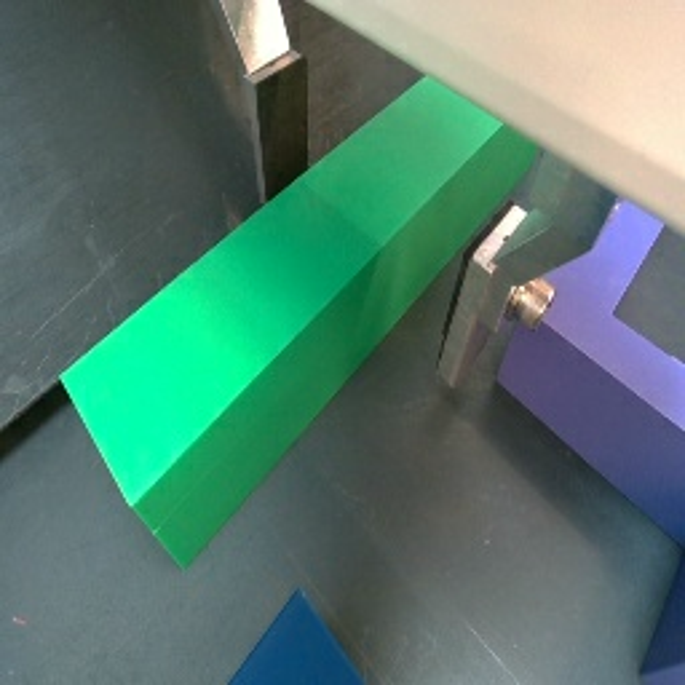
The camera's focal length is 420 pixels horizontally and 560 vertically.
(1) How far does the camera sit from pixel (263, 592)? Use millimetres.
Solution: 114
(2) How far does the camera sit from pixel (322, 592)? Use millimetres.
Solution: 114
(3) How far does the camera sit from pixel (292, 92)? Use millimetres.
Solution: 162
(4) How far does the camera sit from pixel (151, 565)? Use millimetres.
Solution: 118
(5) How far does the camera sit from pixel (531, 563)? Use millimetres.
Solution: 117
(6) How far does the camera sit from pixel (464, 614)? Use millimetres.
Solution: 111
